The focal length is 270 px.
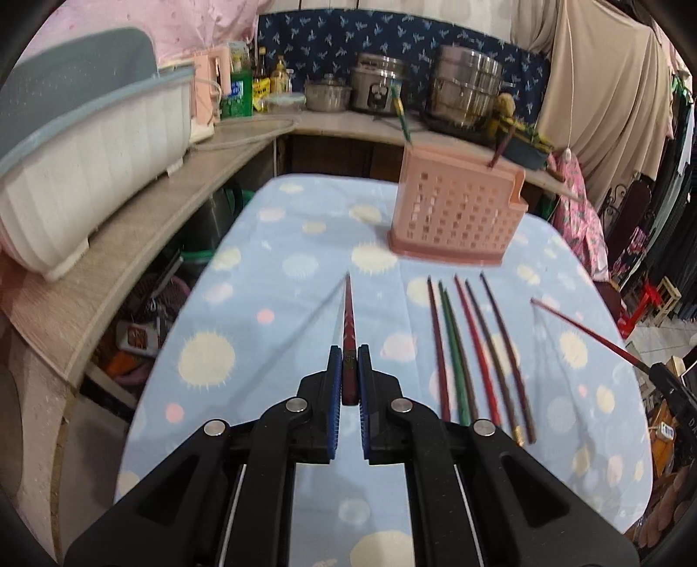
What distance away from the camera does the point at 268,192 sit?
46.6cm

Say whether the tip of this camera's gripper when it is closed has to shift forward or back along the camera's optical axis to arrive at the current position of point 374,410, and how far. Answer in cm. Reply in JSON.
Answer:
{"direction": "back", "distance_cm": 5.6}

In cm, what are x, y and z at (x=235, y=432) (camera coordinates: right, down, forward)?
(-3.3, 4.3, 6.3)

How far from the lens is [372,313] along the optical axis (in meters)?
0.291

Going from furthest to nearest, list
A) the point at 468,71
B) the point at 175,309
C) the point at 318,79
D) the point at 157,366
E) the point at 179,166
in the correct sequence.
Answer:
the point at 318,79 → the point at 468,71 → the point at 175,309 → the point at 179,166 → the point at 157,366

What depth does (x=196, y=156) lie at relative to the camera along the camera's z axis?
43.4cm

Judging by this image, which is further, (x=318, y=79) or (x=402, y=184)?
(x=318, y=79)

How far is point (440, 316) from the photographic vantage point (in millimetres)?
295

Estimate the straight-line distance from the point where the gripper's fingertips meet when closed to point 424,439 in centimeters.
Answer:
7.5

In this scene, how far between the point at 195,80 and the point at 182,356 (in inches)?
26.09

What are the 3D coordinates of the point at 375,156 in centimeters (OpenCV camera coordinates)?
(8.6, -41.6, 81.2)

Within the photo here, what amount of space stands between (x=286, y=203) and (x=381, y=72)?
2.530 ft

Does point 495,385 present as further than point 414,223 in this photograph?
No

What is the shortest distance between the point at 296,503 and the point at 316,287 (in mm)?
227

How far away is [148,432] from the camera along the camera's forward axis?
0.165 m

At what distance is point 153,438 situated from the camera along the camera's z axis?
16.2 centimetres

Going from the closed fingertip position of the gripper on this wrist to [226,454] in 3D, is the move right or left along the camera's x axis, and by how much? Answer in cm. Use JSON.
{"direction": "left", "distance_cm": 3.1}

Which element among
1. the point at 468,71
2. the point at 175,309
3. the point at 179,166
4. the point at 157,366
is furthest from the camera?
the point at 468,71

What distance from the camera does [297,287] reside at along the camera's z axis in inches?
12.10

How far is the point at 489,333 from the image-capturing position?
0.912 ft

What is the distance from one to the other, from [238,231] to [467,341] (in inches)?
13.50

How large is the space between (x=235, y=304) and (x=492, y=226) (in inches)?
13.50

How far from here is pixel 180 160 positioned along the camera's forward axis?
0.387 m

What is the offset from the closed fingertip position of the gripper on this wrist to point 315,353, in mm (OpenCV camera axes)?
(-32, 33, 120)

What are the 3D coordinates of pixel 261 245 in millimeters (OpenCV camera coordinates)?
(-120, -52, 353)

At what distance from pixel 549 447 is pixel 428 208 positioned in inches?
12.42

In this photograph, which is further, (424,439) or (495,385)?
(495,385)
